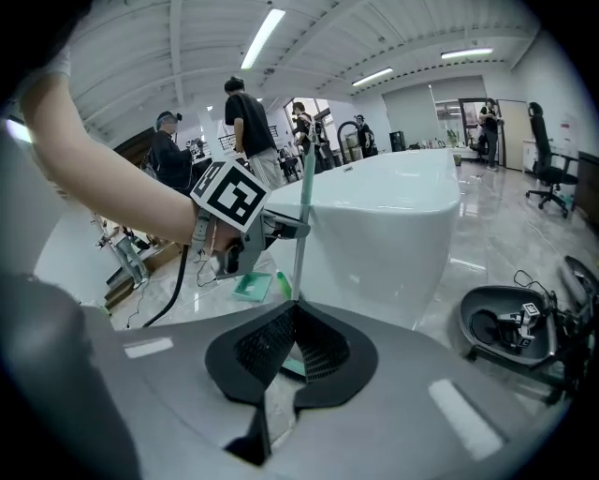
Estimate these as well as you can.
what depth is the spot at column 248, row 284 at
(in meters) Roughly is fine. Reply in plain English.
About 0.93 metres.

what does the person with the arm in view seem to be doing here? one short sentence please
they seem to be using hand-held grippers to work with a stick-like tool by a big white tub, maybe to clean it.

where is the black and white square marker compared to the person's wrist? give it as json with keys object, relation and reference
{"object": "black and white square marker", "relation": "next to", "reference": "person's wrist"}

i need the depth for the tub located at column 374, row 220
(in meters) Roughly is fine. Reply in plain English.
It's about 0.18 metres away.

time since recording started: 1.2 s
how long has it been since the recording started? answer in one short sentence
it's been 1.2 s since the recording started.

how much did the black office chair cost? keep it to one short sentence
i can't tell what the chair cost from a photo.

